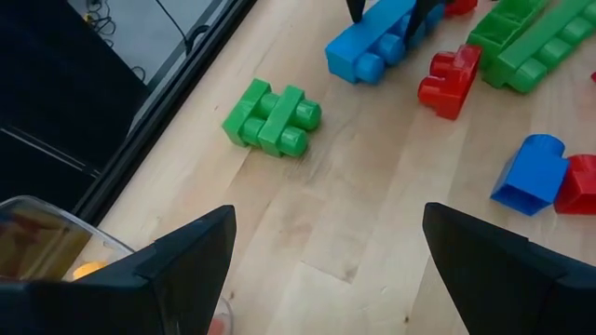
(1) What is the long red block located at 443,88's position relative to the fingertips, in the tool frame (millimetres)? Leave out the unit. Count right and up and forward as positive.
Solution: 116, 33, 179
(2) What is the green block located at 541,49's position relative to the fingertips, in the tool frame (millimetres)? Leave out the unit. Count right and up and forward as positive.
Solution: 204, 66, 191
(3) What is the small blue brick located at 367,47's position relative to the fingertips, in the tool frame (millimetres)? Leave out the unit. Use signs: + is right and up and forward.
Solution: 54, 68, 216
(4) Going 210 millimeters along the direction the fingers point: short of the small blue block located at 531,178 still?
Solution: No
(5) Say whether the arm needs to shift left or right to align with the small blue block located at 531,178.
Solution: right
